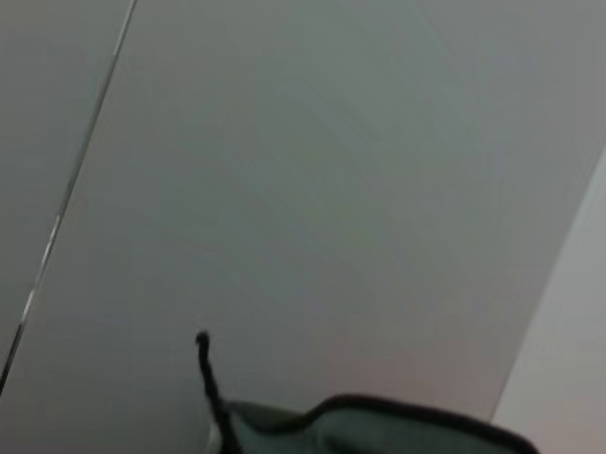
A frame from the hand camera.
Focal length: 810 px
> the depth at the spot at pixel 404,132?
24.5in
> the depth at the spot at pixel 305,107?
23.3in
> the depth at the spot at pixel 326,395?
25.5in
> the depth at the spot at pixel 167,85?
22.0in
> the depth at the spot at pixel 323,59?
23.2in
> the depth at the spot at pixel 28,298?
22.2in
